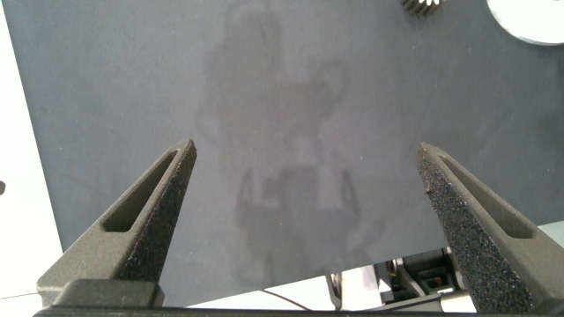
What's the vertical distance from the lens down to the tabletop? 31.6 centimeters
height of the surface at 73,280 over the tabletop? 25.5 centimeters
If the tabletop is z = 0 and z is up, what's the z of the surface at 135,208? 23.0 centimeters
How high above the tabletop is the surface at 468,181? 21.5 centimeters
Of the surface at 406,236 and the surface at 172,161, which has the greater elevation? the surface at 172,161
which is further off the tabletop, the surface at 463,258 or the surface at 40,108 the surface at 463,258
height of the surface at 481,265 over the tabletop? 23.3 centimeters
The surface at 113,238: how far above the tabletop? 24.4 centimeters
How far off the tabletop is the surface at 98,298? 25.8 centimeters
